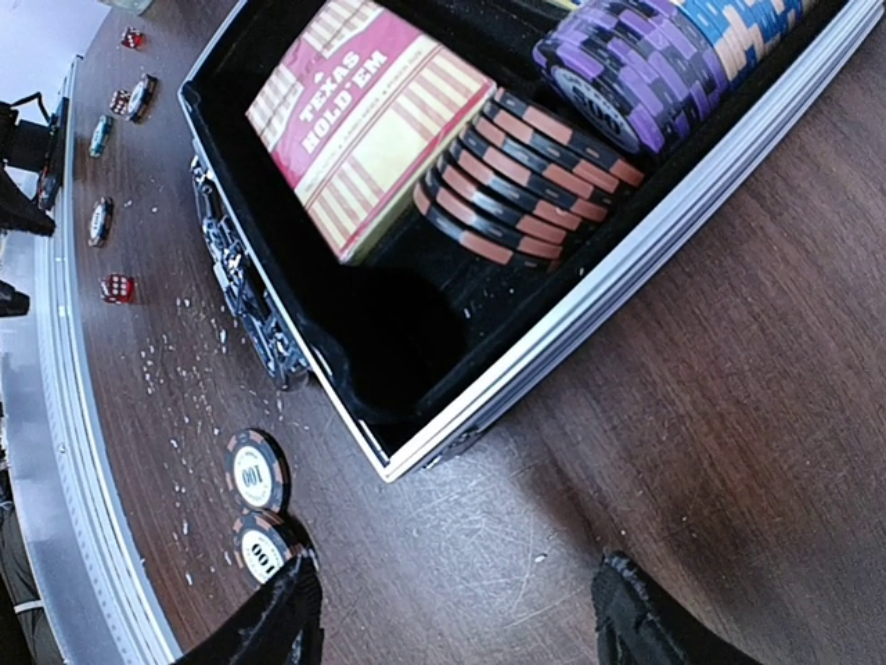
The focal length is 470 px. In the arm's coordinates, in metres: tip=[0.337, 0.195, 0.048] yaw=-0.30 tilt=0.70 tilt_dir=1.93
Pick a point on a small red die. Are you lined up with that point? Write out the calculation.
Small red die: at (118, 287)
Spot straight below the gripper: (517, 534)
Error right in the picture ≈ -0.255 m
Error up in the picture ≈ 0.103 m
Picture right, in the arm's axes = (cos(yaw), sin(yaw)) = (cos(-0.30), sin(-0.30)) = (0.955, -0.296)
Picture up, in the arm's axes = (-sin(yaw), cos(yaw)) = (0.296, 0.955)
Move = error right × picture right + error up × picture up = -0.255 × (0.955, -0.296) + 0.103 × (0.296, 0.955) = (-0.213, 0.174) m
Target = tip + move = (0.337, 0.195) + (-0.213, 0.174) = (0.124, 0.369) m
Length of the move = √((-0.213)² + 0.174²) = 0.275 m
Lined up (within 0.02 m)? 0.275 ≥ 0.02, so no
